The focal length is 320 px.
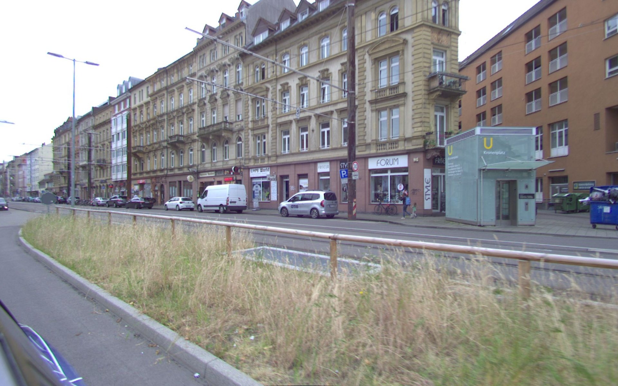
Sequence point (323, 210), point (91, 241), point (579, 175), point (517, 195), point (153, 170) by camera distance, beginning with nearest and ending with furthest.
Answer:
point (91, 241), point (517, 195), point (323, 210), point (579, 175), point (153, 170)

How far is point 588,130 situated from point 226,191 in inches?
1111

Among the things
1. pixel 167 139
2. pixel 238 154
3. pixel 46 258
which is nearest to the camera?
pixel 46 258

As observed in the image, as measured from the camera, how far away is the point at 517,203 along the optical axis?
49.1 feet

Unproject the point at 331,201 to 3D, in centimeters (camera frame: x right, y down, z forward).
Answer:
(172, 60, 2053)

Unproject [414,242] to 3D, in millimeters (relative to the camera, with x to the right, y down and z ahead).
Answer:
(3291, 1456, 9603)

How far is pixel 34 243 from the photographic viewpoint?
9.01m

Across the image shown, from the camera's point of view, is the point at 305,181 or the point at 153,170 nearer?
the point at 305,181

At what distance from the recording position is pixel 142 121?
50646 millimetres

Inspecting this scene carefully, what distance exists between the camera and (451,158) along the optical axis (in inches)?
681

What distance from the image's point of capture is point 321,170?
25899mm

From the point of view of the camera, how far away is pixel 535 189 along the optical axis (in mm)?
14850

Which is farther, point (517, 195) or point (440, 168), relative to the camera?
point (440, 168)

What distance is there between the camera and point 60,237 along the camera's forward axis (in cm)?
867

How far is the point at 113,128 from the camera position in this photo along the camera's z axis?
191ft

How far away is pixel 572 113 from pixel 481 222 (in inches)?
715

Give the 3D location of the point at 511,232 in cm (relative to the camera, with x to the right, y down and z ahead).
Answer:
(836, 159, 1297)

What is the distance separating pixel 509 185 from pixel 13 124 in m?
50.1

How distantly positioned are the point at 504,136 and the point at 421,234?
724 cm

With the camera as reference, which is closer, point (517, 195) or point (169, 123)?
point (517, 195)

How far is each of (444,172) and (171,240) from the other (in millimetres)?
18715

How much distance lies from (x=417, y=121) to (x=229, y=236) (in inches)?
657

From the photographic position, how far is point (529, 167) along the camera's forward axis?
587 inches
